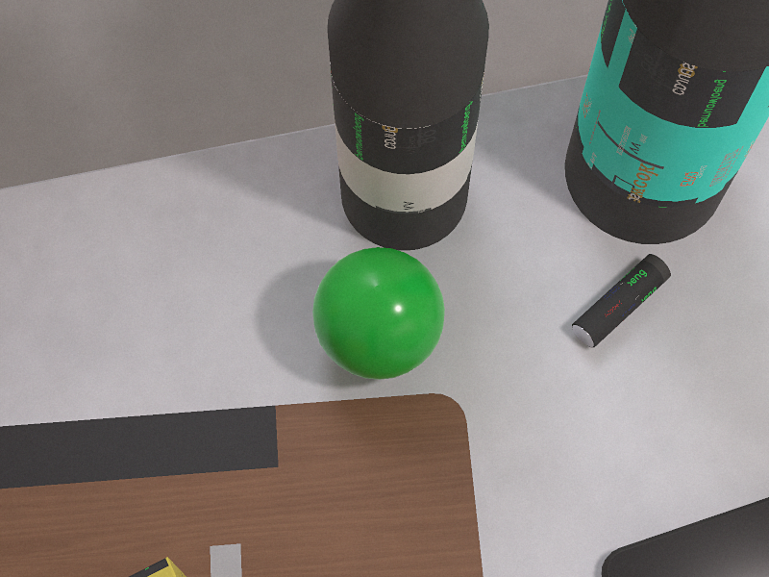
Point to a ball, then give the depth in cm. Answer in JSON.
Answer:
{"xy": [379, 313], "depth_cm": 50.7}

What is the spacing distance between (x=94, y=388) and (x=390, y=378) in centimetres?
13.2

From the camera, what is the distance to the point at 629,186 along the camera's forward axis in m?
0.533

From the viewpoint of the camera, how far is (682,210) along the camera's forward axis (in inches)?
21.47

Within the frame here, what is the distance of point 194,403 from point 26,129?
454mm

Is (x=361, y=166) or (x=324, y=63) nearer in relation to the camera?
(x=361, y=166)

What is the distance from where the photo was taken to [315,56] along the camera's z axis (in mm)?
924

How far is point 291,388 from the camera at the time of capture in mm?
553

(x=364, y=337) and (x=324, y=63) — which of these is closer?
(x=364, y=337)

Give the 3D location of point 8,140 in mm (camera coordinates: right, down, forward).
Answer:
(-284, -111, 939)

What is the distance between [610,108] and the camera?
0.499m

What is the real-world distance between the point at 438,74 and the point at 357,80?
1.19 inches

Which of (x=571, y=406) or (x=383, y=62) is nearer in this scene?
(x=383, y=62)

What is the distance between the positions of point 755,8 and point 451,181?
160 mm

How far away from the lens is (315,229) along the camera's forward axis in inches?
22.90

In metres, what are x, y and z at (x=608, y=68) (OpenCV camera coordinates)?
(0.087, -0.086, 0.485)

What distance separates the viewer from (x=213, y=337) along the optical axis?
56.2cm

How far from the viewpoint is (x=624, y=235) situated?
22.60 inches
